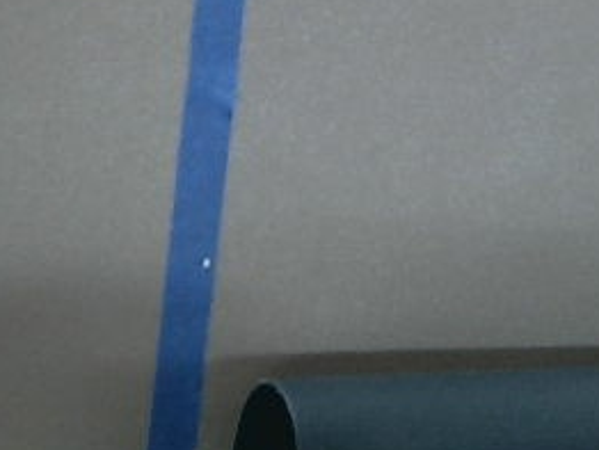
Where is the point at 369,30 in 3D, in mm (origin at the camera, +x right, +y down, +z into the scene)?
(14, -38, 206)

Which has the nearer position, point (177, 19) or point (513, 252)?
point (177, 19)

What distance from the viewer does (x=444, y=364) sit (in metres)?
0.233

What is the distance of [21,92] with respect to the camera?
0.604ft

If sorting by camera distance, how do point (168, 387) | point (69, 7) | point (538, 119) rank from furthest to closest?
point (538, 119)
point (168, 387)
point (69, 7)

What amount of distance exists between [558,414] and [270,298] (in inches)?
2.86

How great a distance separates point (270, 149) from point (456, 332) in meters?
0.062

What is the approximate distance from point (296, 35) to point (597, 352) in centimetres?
11.1

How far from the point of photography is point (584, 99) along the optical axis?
0.236 metres

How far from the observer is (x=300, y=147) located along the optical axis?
205 mm

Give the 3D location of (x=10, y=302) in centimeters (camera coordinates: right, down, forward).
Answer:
(-5.1, 1.4, 19.0)

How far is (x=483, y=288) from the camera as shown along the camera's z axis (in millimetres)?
233

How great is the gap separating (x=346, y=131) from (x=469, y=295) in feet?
0.162

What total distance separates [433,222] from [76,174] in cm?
7.6

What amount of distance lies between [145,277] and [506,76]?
0.088 m

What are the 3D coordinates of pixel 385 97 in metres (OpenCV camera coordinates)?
(0.017, -0.026, 0.211)

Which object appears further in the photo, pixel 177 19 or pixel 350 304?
pixel 350 304

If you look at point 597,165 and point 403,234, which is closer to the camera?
point 403,234

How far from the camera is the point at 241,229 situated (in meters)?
0.204

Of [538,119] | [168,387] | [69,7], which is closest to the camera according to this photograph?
[69,7]

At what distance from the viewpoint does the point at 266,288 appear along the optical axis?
0.209m

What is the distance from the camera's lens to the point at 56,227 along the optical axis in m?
0.191

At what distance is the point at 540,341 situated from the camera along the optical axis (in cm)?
24.4
